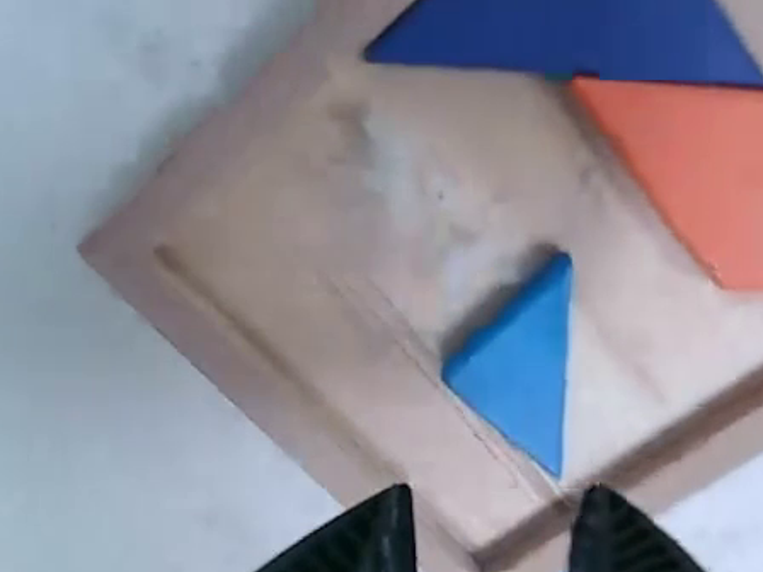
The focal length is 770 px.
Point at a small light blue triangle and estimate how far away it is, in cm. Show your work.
Location: (522, 360)
Endpoints: (445, 359), (566, 366)
Apparent span = √((566 − 445)² + (366 − 359)²) = 121 px
Physical span ≈ 2.6 cm
Distance = focal length × physical span ÷ apparent span = 770 × 2.6 ÷ 121 = 16.5 cm
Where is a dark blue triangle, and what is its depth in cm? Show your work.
Location: (573, 41)
Endpoints: (386, 28), (742, 43)
Apparent span = √((742 − 386)² + (43 − 28)²) = 356 px
Physical span ≈ 6.5 cm
Distance = focal length × physical span ÷ apparent span = 770 × 6.5 ÷ 356 = 14.1 cm
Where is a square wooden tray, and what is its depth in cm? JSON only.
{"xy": [281, 407], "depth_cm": 17.5}
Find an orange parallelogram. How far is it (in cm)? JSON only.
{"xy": [734, 169], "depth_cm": 15.0}
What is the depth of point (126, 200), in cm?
15.6
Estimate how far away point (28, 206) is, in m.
0.159
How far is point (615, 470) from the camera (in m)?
0.182
